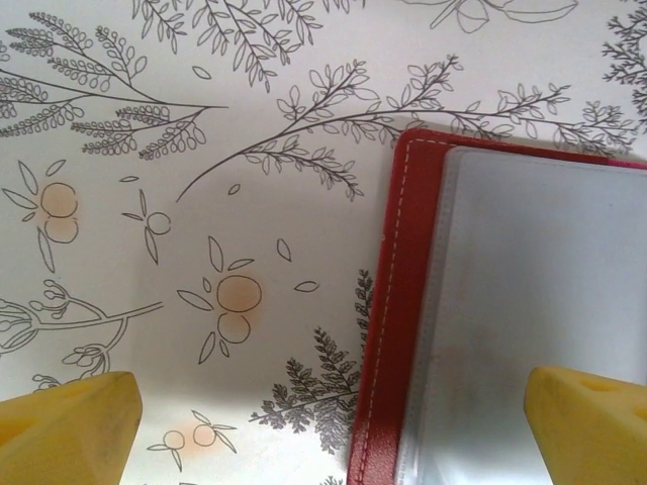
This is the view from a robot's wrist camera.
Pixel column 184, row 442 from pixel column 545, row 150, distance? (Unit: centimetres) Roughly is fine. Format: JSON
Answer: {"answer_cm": 13}
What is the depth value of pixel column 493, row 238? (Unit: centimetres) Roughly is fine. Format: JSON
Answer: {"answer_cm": 11}
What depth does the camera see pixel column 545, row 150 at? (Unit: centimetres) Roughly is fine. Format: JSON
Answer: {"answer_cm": 11}
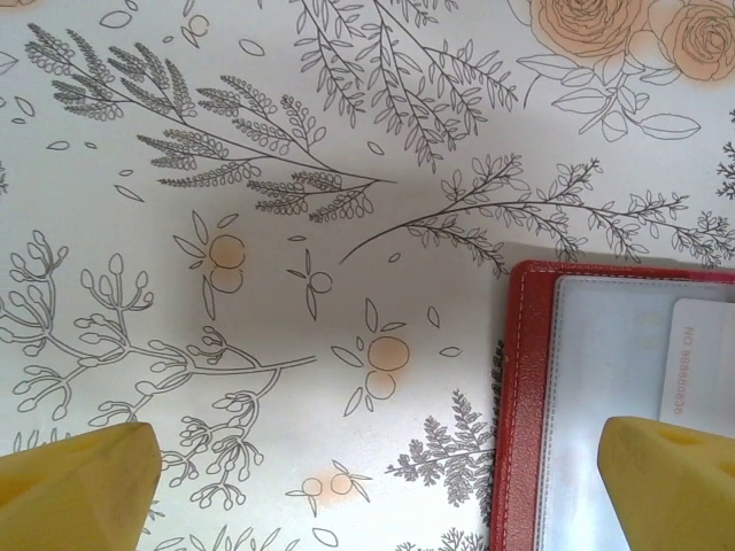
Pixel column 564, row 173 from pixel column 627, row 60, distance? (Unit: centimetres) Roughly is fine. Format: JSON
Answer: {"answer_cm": 4}
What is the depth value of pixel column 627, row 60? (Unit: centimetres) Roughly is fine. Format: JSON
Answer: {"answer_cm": 14}
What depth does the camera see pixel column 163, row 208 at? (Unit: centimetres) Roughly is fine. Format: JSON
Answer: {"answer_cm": 13}
